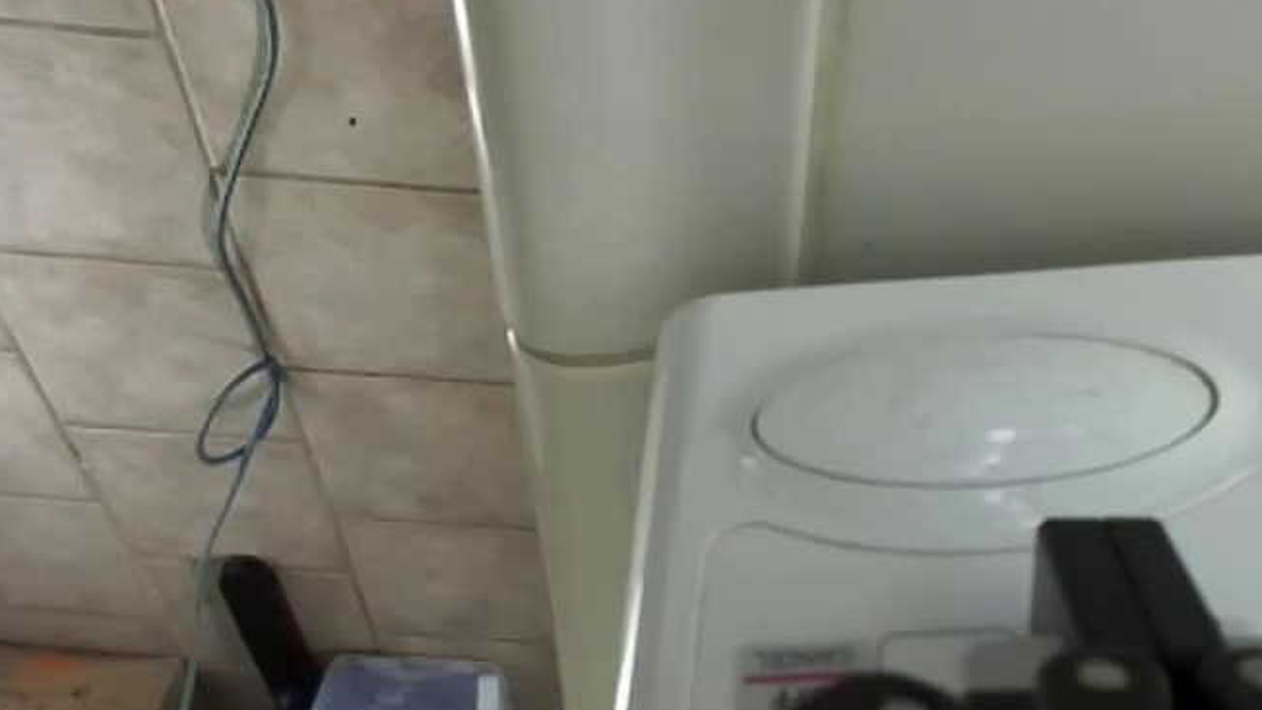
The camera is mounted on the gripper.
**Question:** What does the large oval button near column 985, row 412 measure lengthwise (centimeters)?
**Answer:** Around 6 centimeters long.

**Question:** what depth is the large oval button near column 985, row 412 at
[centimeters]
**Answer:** The camera is 20 centimeters from the large oval button near column 985, row 412.

